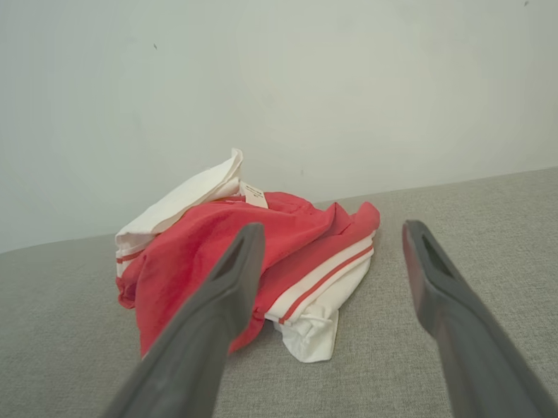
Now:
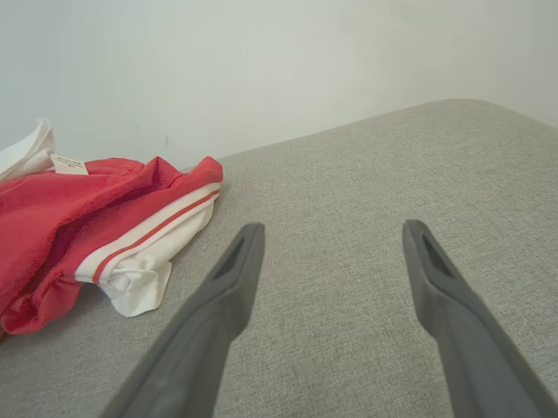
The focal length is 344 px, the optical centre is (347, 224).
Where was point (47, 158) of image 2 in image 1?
[237, 185]
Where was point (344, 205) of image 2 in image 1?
[518, 279]
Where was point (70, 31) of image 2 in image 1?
[244, 69]
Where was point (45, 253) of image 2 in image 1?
hidden
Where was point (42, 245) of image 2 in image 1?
hidden
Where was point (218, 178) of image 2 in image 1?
[377, 226]
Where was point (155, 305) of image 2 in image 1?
[328, 355]
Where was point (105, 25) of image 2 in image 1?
[274, 66]
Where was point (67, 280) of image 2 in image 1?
[257, 316]
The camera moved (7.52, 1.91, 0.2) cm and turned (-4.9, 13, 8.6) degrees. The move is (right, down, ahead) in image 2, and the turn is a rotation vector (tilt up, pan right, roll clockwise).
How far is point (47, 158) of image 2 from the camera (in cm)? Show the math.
In image 1: (237, 185)
Lens distortion: too large to triangulate
Depth: about 27.6 cm
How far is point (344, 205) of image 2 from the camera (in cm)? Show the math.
In image 1: (518, 279)
Lens distortion: small
Without the rotation = (518, 279) rotated by (4.9, -13, -8.6) degrees = (432, 228)
Disparity in x = 432 - 344 = 88 px
Pixels from centre = 432 - 347 = 85 px
Depth = (focal length * move right - pixels from centre * move ahead) / disparity = (344 * 7.52 - 85 * 0.2) / 88 = (2586.88 - 17) / 88 = 2569.88 / 88 = 29.2 cm
